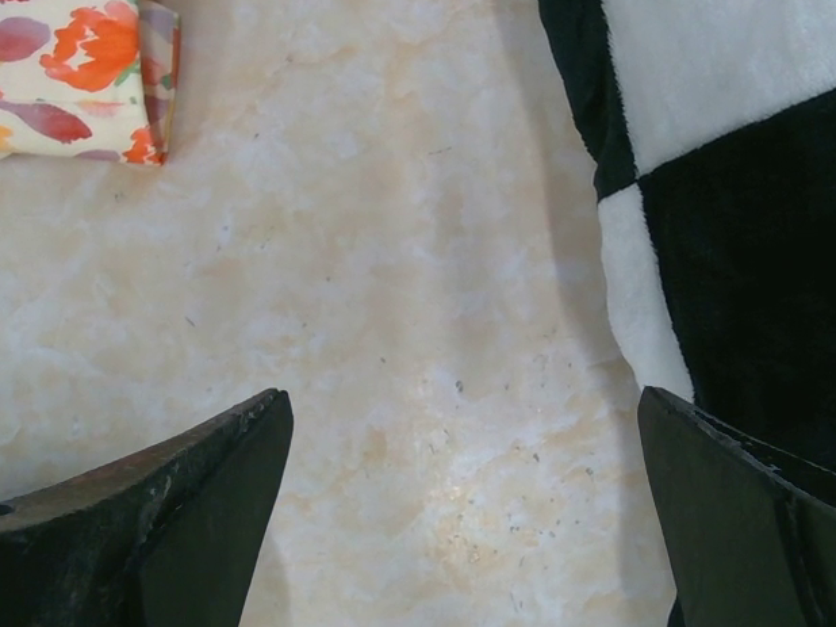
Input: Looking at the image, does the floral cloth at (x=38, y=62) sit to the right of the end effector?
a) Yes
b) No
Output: b) No
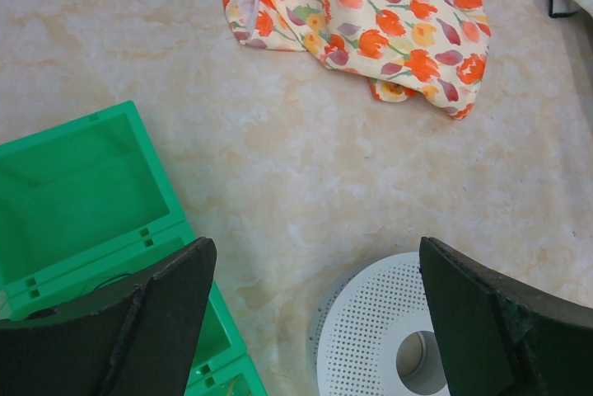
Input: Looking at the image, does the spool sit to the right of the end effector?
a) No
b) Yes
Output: b) Yes
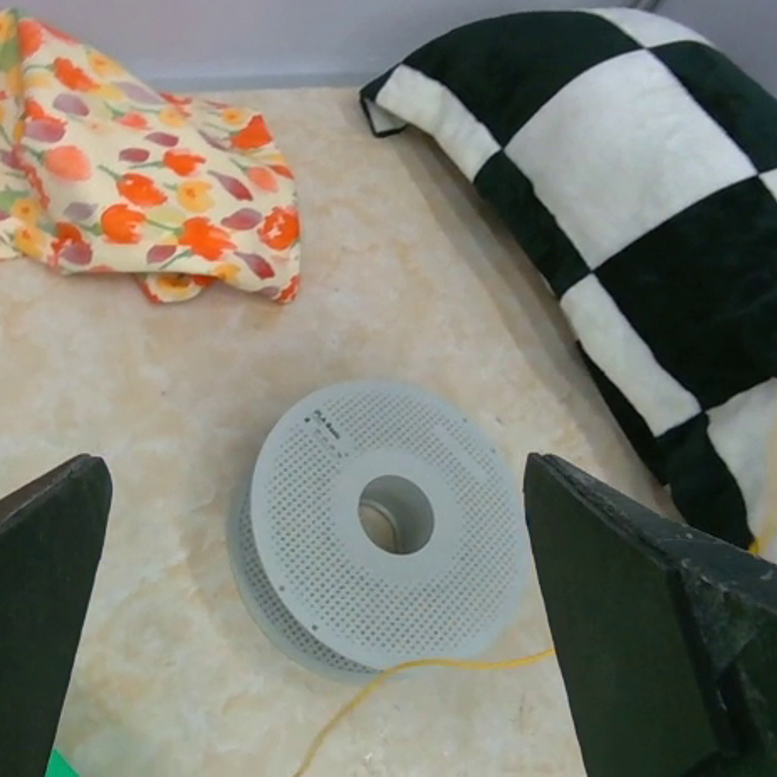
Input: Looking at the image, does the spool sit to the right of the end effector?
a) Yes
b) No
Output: a) Yes
